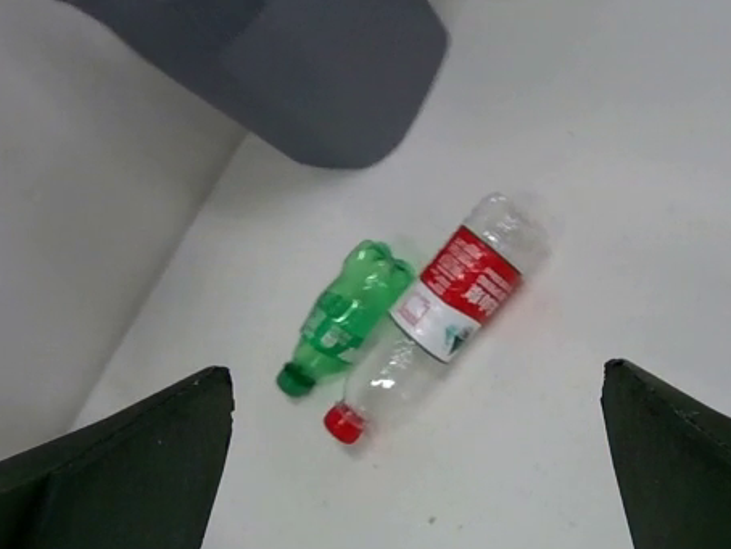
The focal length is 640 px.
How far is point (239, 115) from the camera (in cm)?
62.3
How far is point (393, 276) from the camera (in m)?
0.52
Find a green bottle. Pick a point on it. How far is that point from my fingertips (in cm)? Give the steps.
Where the fingertips would meet: at (416, 376), depth ≈ 14.9 cm
Green bottle: at (348, 309), depth ≈ 52.9 cm
Forward = object depth − fingertip depth = 52.9 − 14.9 = 38.0 cm
Right of the fingertips ≈ -7.0 cm
Down from the fingertips ≈ -0.6 cm
Total distance = √(forward² + right² + down²) = √(38.0² + (-7.0)² + (-0.6)²) = 38.6 cm
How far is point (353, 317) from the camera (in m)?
0.53
